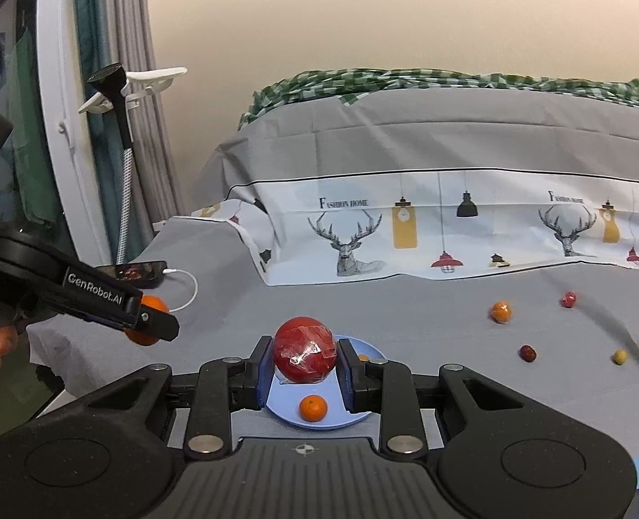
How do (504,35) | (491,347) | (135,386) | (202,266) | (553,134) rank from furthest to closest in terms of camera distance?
1. (504,35)
2. (553,134)
3. (202,266)
4. (491,347)
5. (135,386)

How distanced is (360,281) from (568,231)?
586 millimetres

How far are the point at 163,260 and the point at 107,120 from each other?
0.668 meters

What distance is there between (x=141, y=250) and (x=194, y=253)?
547 mm

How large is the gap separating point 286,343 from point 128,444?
0.262 ft

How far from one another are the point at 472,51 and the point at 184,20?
0.985 m

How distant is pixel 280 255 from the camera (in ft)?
2.859

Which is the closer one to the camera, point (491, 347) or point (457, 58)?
point (491, 347)

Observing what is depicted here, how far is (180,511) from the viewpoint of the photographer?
0.037 meters

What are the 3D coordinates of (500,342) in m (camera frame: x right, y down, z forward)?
(0.316, 0.143, 0.518)

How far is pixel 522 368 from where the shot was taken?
17.83 inches

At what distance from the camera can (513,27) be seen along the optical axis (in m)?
0.721

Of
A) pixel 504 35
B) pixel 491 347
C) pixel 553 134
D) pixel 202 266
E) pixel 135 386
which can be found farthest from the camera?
pixel 504 35

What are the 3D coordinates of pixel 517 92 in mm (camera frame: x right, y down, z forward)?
(536, -450, 717)

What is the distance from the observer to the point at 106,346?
1.276ft

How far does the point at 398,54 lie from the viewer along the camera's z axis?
2.812 feet

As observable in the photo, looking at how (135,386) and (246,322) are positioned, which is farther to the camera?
(246,322)

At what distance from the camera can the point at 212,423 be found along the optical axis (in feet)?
0.207

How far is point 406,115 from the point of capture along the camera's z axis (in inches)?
31.17

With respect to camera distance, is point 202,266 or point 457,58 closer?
point 202,266

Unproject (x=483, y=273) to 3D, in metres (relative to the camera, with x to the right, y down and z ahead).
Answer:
(0.383, 0.032, 0.727)

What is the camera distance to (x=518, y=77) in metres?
0.774

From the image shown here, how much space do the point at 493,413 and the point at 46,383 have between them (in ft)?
4.941
